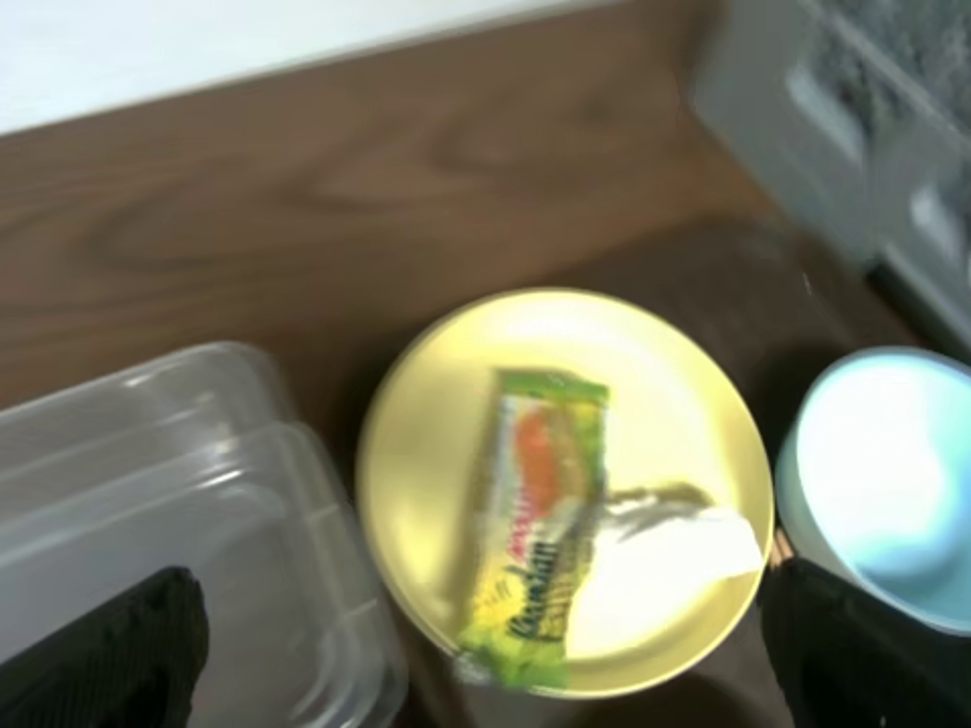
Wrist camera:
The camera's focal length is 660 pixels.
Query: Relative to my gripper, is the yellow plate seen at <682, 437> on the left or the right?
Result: Right.
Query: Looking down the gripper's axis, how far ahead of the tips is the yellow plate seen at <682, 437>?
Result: 0.203 m.
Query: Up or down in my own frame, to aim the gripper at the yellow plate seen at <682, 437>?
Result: Down.
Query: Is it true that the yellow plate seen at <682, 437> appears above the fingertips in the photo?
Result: Yes.
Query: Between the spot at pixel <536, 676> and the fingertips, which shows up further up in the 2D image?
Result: The fingertips.
